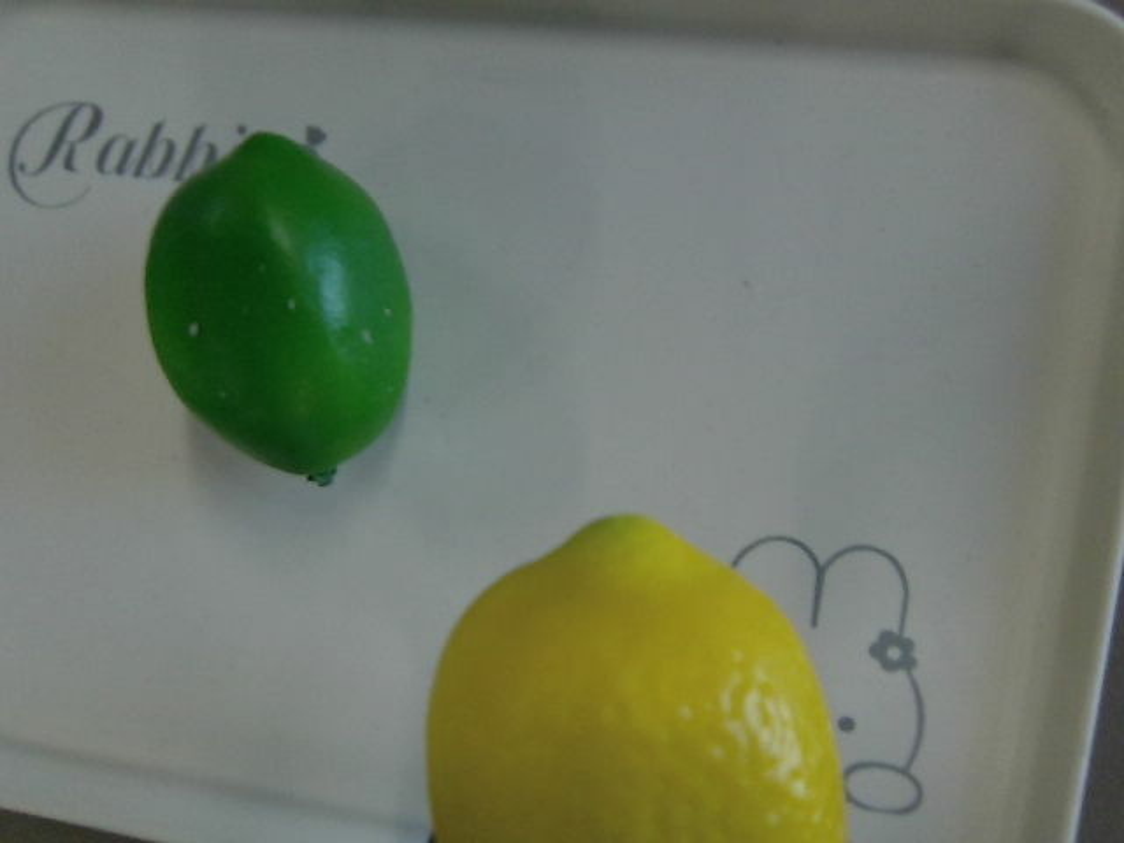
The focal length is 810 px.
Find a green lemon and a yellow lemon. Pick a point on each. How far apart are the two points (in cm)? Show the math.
Green lemon: pixel (278, 302), depth ≈ 15.7 cm
Yellow lemon: pixel (633, 694), depth ≈ 12.6 cm
Offset across the image ≈ 9.3 cm
Depth offset = 15.7 - 12.6 = 3.1 cm
Straight-line distance = √(offset across the image² + depth offset²) = √(9.3² + 3.1²) = 9.8 cm
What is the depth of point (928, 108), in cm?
18.2
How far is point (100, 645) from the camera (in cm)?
22.1
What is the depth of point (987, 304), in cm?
18.3
